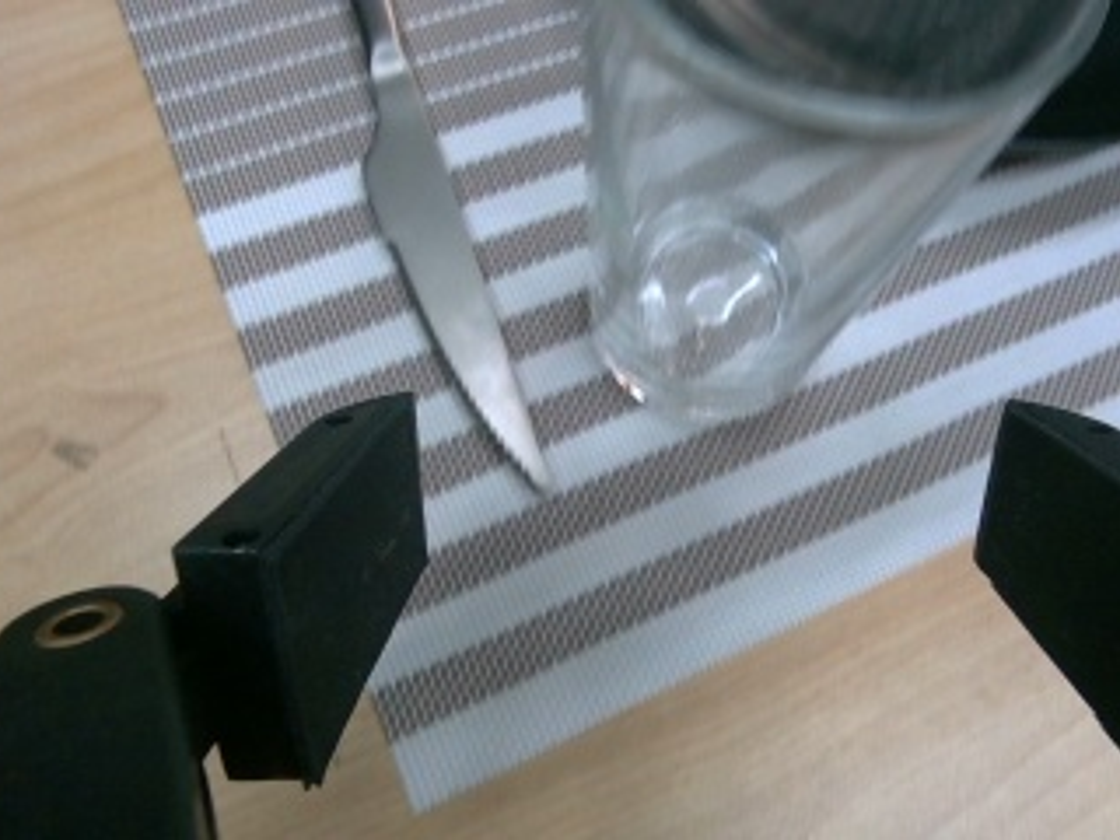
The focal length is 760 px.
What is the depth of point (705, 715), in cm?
16.4
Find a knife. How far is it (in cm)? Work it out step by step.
Pixel: (407, 183)
Opposite edges: (397, 264), (470, 239)
Size in the image = sqrt((470 - 397)**2 + (264 - 239)**2) = 77 px
True size ~ 1.9 cm
Depth = focal length * true size / size in the image = 760 * 1.9 / 77 = 18.8 cm
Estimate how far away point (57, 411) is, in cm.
17.3
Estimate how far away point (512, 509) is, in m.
0.173
